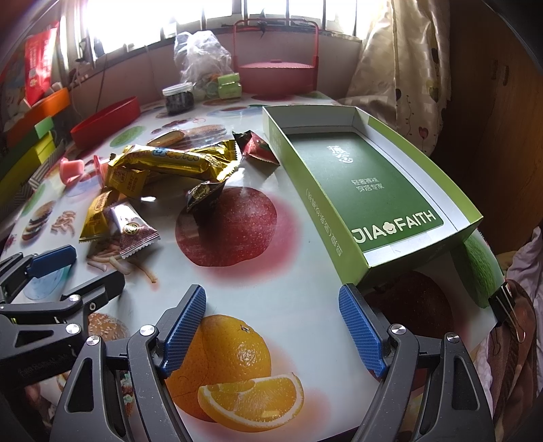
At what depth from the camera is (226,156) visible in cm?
19.7

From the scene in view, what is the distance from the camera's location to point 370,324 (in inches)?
2.98

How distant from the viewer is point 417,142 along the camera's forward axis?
0.50m

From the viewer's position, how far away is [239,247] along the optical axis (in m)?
0.14

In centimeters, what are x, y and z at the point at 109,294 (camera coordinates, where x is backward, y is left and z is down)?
(-10.5, 10.8, 4.2)

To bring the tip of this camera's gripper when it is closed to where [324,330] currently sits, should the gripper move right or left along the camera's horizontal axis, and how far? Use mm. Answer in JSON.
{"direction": "right", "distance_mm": 30}

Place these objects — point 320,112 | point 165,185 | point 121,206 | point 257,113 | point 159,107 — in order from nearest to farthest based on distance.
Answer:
point 121,206
point 165,185
point 320,112
point 257,113
point 159,107

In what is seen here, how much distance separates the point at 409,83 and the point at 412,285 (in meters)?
0.68

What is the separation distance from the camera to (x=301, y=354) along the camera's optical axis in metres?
0.10

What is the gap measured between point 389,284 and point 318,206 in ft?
0.24

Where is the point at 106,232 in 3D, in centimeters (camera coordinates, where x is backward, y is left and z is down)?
(-14.7, 15.0, 0.1)

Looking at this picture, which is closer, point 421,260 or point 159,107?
point 421,260

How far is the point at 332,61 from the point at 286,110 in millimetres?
590

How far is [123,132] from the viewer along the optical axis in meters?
0.34

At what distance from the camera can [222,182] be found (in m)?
0.16

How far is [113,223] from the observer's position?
156 millimetres

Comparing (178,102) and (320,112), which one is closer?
(320,112)

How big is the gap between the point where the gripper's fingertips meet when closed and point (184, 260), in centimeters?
6.4

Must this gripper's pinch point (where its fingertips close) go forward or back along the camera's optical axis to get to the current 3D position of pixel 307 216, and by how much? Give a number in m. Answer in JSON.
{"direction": "forward", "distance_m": 0.034}

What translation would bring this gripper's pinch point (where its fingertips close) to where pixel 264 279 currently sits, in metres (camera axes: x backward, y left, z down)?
(0.000, 0.005, -0.006)

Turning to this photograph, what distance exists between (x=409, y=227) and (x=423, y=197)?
2.34 inches

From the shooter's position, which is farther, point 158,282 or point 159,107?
point 159,107

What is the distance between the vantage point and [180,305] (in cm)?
9.0

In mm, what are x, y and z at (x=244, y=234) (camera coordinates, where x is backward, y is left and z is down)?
(-153, 19, 2)

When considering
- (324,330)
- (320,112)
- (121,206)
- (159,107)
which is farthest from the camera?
(159,107)

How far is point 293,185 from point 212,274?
10.8cm

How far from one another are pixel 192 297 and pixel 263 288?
0.04 m
